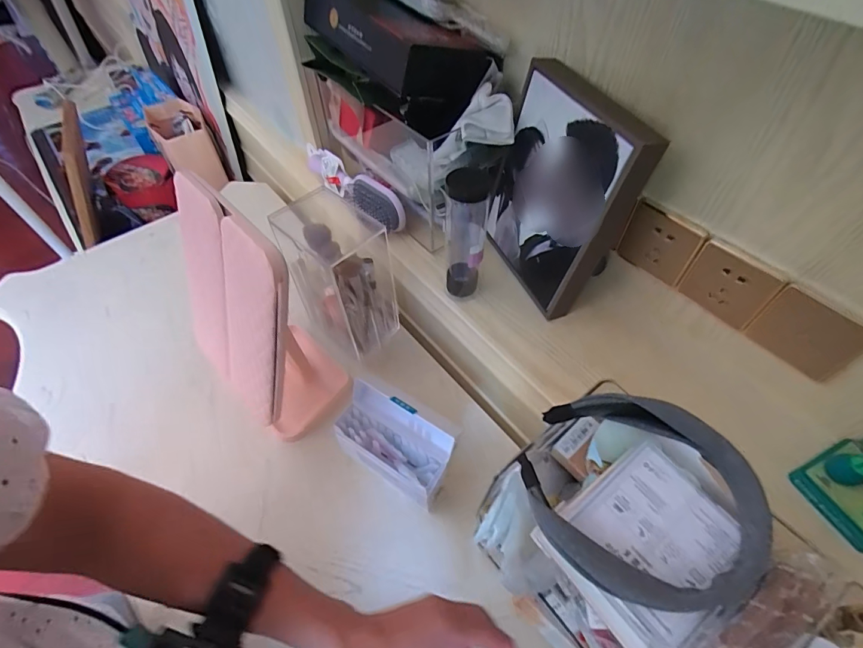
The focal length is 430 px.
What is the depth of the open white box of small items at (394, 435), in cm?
54.4
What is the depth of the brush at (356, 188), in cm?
71.4
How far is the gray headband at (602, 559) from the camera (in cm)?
29.6
